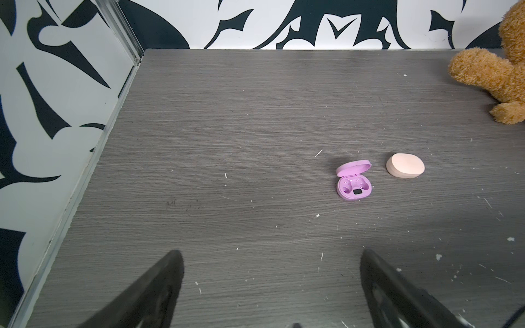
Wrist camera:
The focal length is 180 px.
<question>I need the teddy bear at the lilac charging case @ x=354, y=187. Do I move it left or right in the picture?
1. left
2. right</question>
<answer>1</answer>
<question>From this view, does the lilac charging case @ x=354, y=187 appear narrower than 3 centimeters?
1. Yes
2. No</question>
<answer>2</answer>
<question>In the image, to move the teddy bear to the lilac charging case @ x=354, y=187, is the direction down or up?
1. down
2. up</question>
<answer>1</answer>
